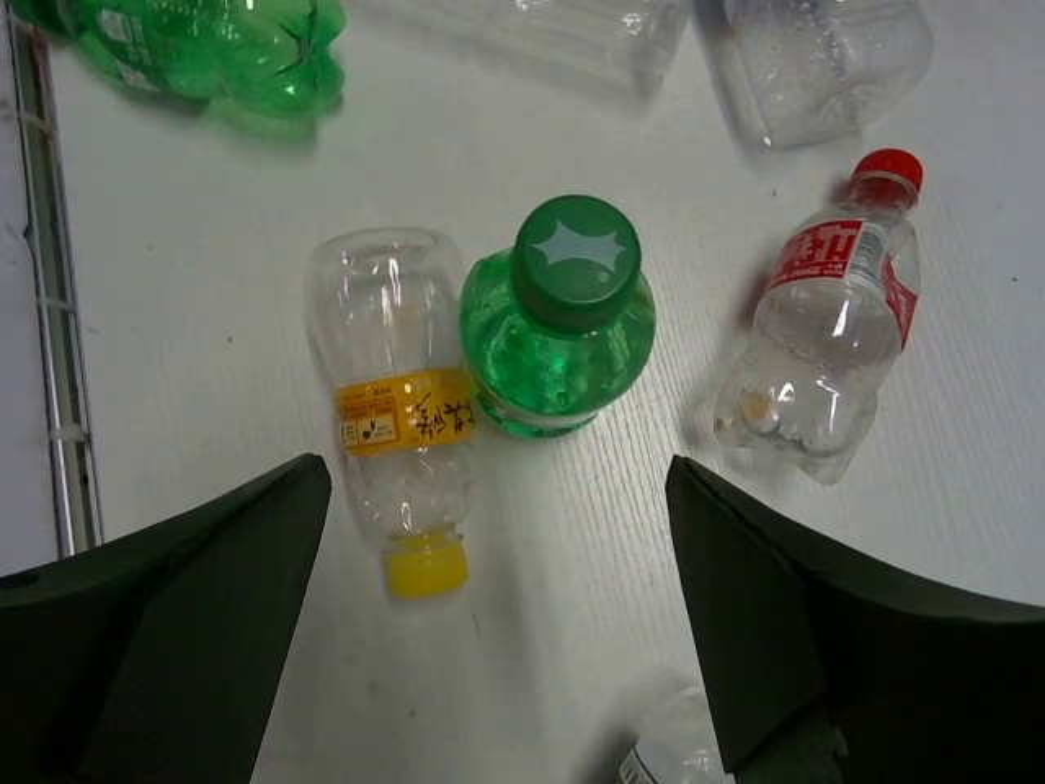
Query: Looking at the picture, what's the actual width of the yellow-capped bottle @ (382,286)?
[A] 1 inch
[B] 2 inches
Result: B
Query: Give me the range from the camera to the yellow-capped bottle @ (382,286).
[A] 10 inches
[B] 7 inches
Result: A
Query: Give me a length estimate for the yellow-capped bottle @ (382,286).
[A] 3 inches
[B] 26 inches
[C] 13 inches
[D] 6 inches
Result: D
